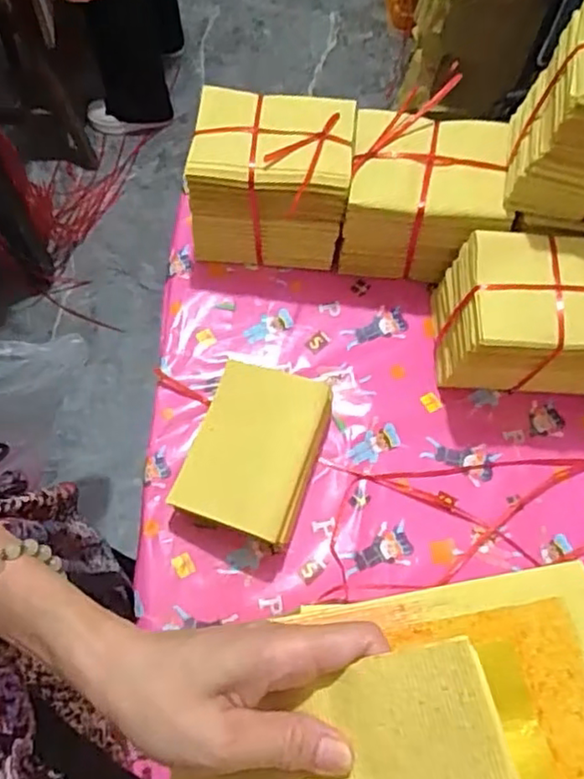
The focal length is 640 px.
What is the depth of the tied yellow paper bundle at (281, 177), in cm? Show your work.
Opposite edges: (272, 95), (272, 267)
Physical size ≈ 18.9 cm
Size in the image = 267 − 95 = 172 px
Distance from the camera = focal length × physical size / size in the image = 640 × 18.9 / 172 = 70.3 cm
